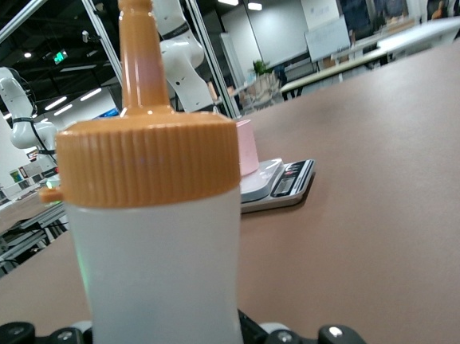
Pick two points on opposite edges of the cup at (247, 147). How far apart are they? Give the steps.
Actual size ≈ 9.1 cm
Opposite edges: (245, 119), (250, 173)
Size in the image = √((250 - 245)² + (173 - 119)²) = 54 px
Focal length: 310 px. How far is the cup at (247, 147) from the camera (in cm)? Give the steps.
Depth = focal length · actual size / size in the image = 310 · 9.1 / 54 = 52.2 cm
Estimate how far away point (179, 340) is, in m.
0.083
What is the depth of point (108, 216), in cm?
7.4
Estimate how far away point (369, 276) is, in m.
0.258
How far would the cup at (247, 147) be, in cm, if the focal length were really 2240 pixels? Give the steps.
Depth = focal length · actual size / size in the image = 2240 · 9.1 / 54 = 377.5 cm
